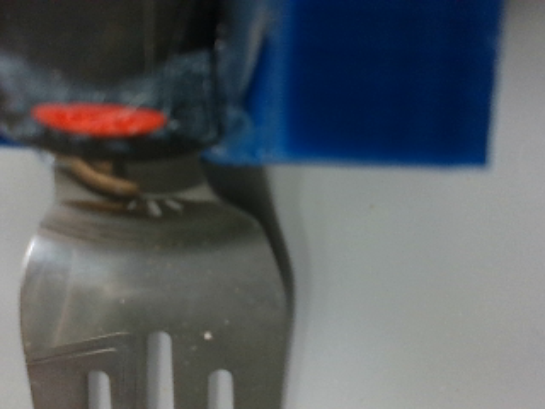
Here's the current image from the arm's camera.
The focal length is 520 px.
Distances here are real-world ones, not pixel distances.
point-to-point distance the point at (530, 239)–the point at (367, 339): 33 mm
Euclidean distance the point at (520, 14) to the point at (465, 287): 44 mm
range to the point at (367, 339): 93 mm
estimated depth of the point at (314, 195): 82 mm
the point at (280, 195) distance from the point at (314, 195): 5 mm
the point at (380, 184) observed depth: 82 mm
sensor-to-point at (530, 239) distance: 87 mm
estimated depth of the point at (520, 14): 74 mm
